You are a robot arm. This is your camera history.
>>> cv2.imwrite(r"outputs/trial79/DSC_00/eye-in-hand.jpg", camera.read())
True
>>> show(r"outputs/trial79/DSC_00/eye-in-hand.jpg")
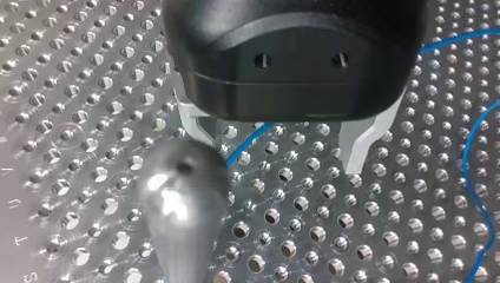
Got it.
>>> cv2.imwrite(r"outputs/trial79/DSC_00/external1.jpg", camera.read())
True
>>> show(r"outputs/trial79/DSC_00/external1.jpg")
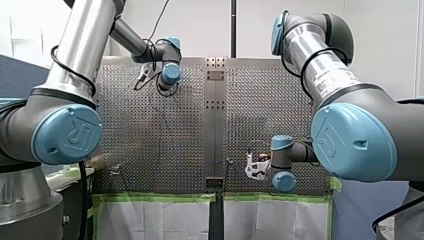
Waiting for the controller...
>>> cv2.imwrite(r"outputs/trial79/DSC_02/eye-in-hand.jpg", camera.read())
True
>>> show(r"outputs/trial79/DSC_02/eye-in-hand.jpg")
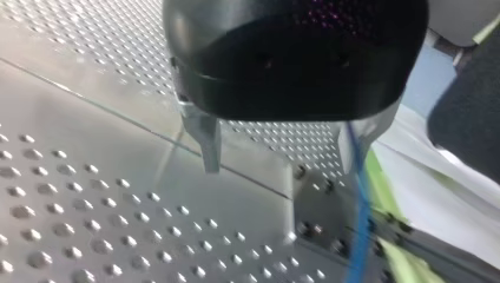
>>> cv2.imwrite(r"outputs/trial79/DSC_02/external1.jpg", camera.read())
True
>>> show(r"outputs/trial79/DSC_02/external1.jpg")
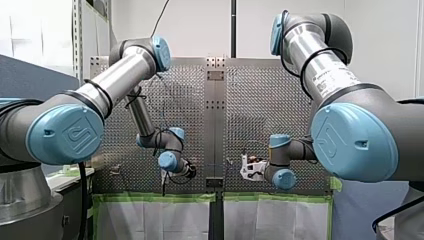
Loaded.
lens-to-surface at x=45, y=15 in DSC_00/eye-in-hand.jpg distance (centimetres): 24.5
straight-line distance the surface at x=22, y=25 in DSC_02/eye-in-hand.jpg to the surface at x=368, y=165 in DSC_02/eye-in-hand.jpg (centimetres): 39.3
